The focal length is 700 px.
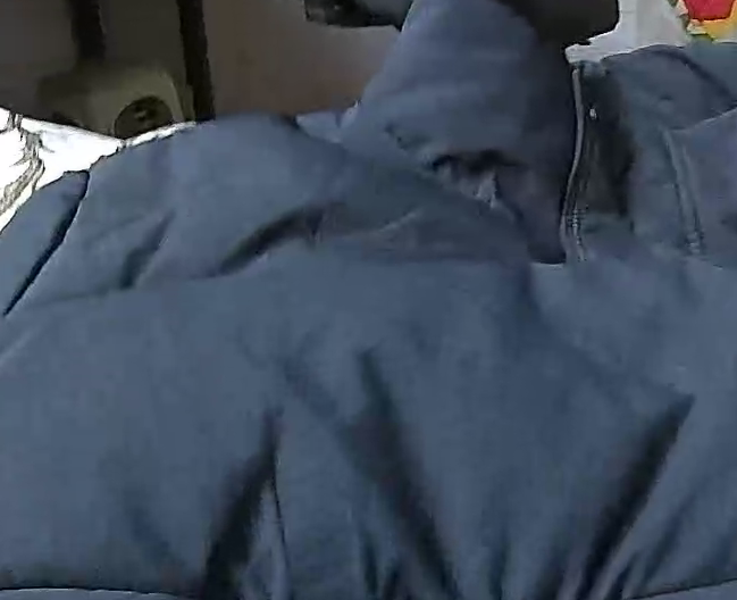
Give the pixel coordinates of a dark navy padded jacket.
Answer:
(346, 460)

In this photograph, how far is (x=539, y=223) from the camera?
265mm

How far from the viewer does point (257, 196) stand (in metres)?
0.245

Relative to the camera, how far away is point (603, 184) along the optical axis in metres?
0.284

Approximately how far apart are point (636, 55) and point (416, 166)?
0.558ft

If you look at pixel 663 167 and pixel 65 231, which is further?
pixel 663 167

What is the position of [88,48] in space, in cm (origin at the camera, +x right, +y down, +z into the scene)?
(-74.5, -74.0, 177.1)

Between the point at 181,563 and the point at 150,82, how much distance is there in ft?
4.845

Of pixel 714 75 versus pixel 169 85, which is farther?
pixel 169 85

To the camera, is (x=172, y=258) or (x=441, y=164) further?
(x=441, y=164)

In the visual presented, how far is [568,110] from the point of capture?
0.281 meters

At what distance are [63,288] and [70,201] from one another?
0.059m

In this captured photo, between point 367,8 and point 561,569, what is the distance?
907mm

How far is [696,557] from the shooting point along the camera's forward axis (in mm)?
122

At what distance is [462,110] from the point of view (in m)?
0.283

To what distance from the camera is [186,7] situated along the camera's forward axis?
1.710 m

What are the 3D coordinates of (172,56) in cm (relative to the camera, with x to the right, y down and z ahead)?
(-50.4, -68.4, 178.4)

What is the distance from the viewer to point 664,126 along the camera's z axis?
31.1 cm
